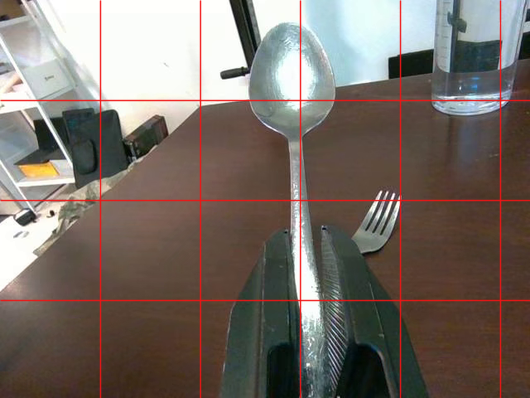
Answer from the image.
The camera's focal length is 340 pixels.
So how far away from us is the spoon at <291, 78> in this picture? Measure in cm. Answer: About 15 centimetres
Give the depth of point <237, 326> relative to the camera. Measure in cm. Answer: About 7 centimetres
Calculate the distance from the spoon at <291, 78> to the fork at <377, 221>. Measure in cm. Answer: About 13 centimetres
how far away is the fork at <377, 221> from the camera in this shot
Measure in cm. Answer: About 24 centimetres
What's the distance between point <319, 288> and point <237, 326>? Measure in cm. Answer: About 2 centimetres
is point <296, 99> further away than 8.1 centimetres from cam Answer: Yes
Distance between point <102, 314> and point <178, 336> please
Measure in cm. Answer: About 7 centimetres
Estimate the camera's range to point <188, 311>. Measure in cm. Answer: About 22 centimetres
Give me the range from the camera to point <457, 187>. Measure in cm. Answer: About 25 centimetres
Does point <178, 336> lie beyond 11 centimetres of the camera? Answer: Yes
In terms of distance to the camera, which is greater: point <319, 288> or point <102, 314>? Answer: Point <102, 314>
